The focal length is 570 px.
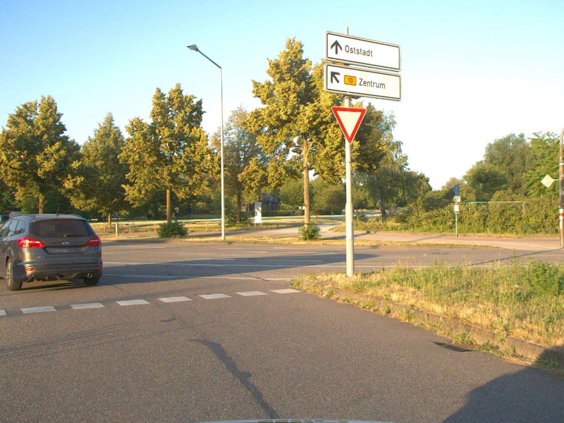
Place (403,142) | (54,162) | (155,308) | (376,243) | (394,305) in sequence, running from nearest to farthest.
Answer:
(394,305) < (155,308) < (376,243) < (54,162) < (403,142)

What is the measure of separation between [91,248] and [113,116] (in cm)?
3901

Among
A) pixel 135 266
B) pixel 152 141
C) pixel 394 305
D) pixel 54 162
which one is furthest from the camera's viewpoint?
pixel 54 162

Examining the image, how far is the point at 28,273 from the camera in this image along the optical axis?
1042 centimetres

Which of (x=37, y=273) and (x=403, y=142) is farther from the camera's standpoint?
(x=403, y=142)

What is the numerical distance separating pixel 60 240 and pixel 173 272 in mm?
4575

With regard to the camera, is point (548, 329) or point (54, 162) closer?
point (548, 329)

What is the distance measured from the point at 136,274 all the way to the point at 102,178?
89.6 feet

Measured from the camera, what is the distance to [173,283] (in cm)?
1237

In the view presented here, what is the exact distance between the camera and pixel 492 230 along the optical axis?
111 feet

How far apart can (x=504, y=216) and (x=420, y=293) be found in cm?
2783

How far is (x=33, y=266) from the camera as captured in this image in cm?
1051

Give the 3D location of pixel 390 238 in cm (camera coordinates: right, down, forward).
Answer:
(602, 142, 3186)

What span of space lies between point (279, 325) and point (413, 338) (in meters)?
1.88

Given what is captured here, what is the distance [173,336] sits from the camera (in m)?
7.04

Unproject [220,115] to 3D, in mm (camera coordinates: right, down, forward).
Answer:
(-3555, -5283, 32744)

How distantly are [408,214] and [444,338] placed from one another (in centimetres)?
3604

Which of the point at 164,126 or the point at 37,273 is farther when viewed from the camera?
the point at 164,126

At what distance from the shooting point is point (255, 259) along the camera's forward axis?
2005cm

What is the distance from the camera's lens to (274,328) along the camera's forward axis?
24.9ft

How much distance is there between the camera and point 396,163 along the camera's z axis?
58.3 meters

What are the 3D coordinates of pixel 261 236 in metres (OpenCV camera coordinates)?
(-1.26, 1.50, 35.64)

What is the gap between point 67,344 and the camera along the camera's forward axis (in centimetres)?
670
